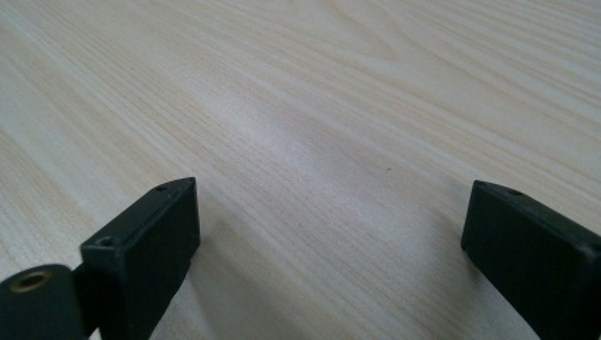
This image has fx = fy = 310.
depth at the spot at x=586, y=101:
13.1 centimeters.
estimated depth of the spot at x=414, y=145:
12.0 centimeters.
camera range to the spot at x=81, y=183:
11.2 centimeters.
